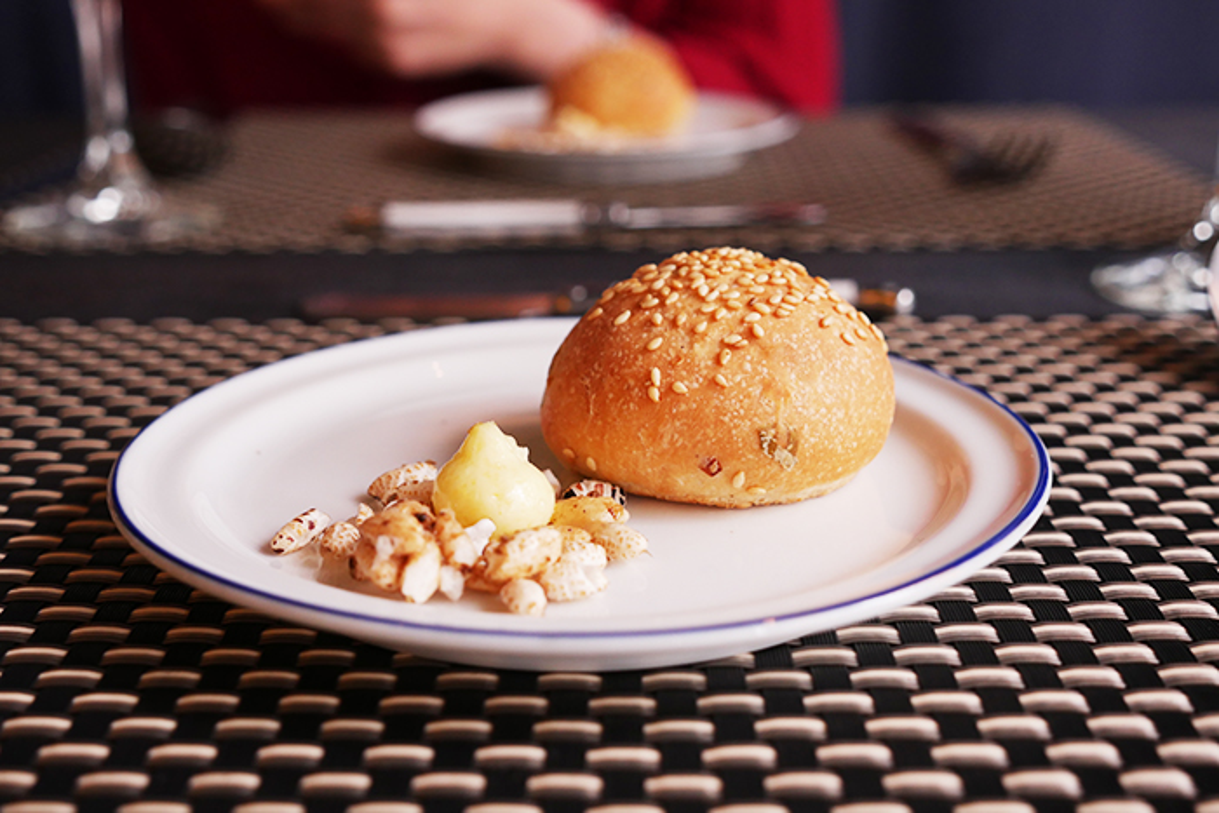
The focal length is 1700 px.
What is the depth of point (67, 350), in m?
0.484
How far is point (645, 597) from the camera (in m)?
0.333
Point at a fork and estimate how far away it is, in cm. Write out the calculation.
Position in the image: (976, 152)
Endpoints: (894, 127), (1043, 164)
Apparent span = √((1043 − 894)² + (164 − 127)²) = 154 px
True span ≈ 6.4 cm
Depth = focal length × true span / apparent span = 1700 × 6.4 / 154 = 70.6 cm
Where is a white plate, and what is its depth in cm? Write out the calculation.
Position in the image: (653, 597)
Endpoints: (117, 479), (1016, 535)
Apparent span = √((1016 − 117)² + (535 − 479)²) = 901 px
True span ≈ 19.2 cm
Depth = focal length × true span / apparent span = 1700 × 19.2 / 901 = 36.2 cm
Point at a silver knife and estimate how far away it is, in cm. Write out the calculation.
Position in the image: (568, 216)
Endpoints: (349, 220), (822, 213)
Apparent span = √((822 − 349)² + (220 − 213)²) = 473 px
True span ≈ 17.1 cm
Depth = focal length × true span / apparent span = 1700 × 17.1 / 473 = 61.5 cm
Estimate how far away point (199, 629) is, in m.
0.332
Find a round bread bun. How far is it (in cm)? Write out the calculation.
Position in the image: (720, 385)
Endpoints: (545, 389), (890, 382)
Apparent span = √((890 − 545)² + (389 − 382)²) = 345 px
True span ≈ 7.6 cm
Depth = focal length × true span / apparent span = 1700 × 7.6 / 345 = 37.4 cm
